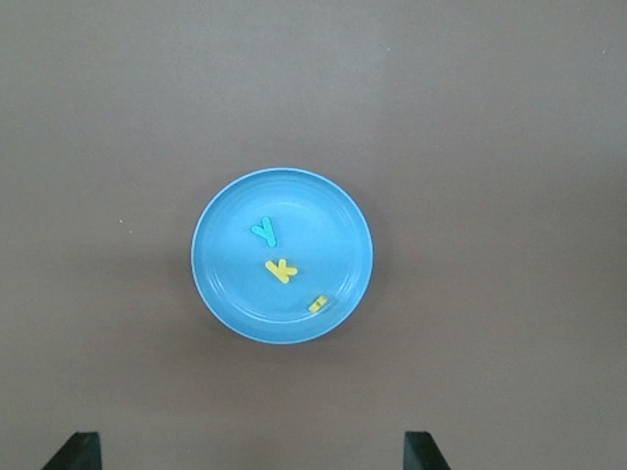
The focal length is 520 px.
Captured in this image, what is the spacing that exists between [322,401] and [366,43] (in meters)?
0.41

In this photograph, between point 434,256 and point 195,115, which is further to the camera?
point 434,256

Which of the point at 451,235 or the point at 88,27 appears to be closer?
the point at 88,27

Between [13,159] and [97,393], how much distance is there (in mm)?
284

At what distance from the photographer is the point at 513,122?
22.88 inches

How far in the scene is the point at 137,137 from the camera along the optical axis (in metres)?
0.55

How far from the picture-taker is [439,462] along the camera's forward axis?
0.422 ft

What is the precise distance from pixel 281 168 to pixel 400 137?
13.8 centimetres

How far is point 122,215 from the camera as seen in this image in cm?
55.9

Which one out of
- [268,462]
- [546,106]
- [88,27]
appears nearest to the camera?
[88,27]

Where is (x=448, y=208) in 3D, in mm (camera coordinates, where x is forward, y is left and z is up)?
(591, -152, 30)

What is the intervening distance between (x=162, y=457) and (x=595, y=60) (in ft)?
2.22

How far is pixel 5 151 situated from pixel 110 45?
0.528 ft

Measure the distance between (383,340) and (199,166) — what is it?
0.965 ft

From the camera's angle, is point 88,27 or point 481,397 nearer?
point 88,27

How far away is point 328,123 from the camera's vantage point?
563 mm

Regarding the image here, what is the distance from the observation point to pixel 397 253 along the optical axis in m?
0.59

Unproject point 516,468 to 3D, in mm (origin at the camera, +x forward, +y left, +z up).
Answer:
(657, -258, -298)

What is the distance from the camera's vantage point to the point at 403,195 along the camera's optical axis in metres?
0.58

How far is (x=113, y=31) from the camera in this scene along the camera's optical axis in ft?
1.73

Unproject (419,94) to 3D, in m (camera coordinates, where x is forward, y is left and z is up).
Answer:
(0.567, -0.114, 0.152)

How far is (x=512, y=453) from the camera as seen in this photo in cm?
65.2

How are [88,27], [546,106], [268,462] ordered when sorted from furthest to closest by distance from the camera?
[268,462]
[546,106]
[88,27]
